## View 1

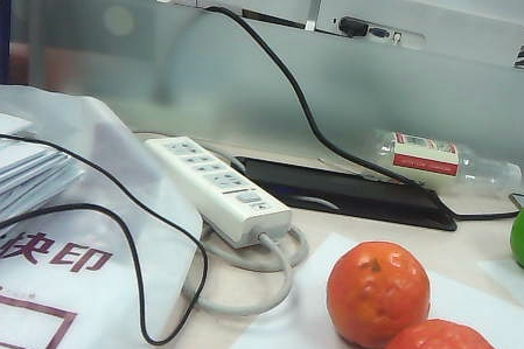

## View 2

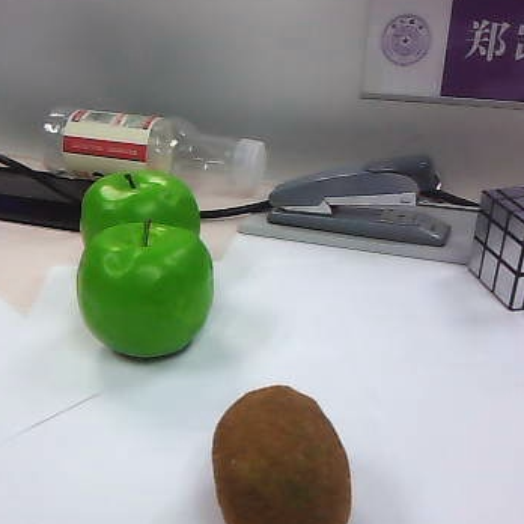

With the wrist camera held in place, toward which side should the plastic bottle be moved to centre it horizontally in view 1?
left

